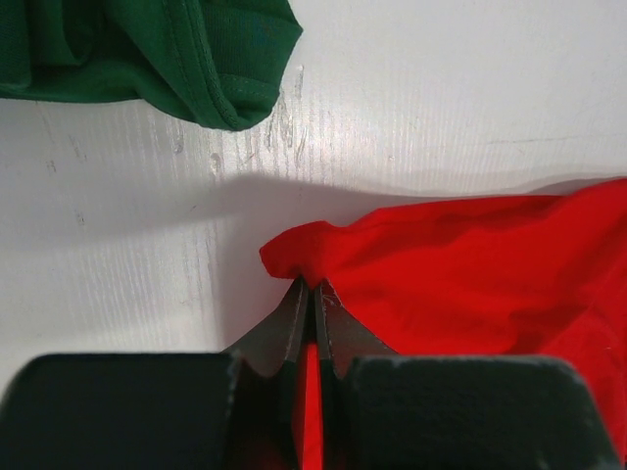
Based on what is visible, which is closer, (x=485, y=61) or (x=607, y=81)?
(x=485, y=61)

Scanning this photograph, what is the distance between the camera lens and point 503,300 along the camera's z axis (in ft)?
0.84

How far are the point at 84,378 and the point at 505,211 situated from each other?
0.25 m

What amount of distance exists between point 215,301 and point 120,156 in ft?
0.26

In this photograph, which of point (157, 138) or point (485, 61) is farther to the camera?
point (485, 61)

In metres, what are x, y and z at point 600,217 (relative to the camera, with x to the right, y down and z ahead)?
(0.202, -0.017, 0.269)

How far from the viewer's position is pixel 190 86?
0.396 feet

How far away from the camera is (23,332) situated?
16.0 cm

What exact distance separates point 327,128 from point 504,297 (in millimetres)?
169

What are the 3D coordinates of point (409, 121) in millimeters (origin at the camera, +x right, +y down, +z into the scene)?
(48, -61, 196)

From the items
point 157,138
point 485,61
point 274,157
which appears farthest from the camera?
point 485,61

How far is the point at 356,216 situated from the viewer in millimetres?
205

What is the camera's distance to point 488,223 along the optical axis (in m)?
0.23

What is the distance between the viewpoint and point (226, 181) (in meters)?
0.17

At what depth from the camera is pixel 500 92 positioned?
8.39 inches

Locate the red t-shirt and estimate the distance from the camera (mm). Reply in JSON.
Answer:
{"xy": [470, 275], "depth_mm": 238}

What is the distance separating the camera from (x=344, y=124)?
0.18m

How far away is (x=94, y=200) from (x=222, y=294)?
7.1cm
